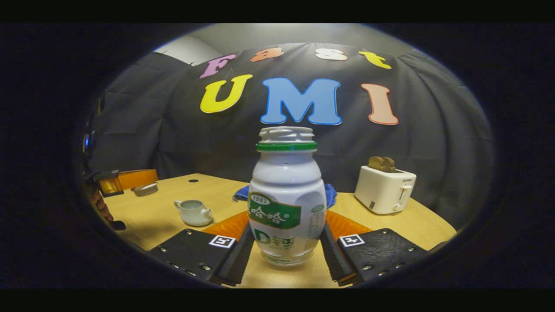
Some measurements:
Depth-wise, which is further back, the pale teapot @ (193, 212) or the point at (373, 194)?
the point at (373, 194)
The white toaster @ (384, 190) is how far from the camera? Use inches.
10.8in
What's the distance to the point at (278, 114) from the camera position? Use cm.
54.0cm
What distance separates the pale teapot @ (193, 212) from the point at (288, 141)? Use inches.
10.9in
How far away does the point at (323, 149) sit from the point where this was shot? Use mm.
523mm
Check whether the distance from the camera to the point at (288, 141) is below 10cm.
yes
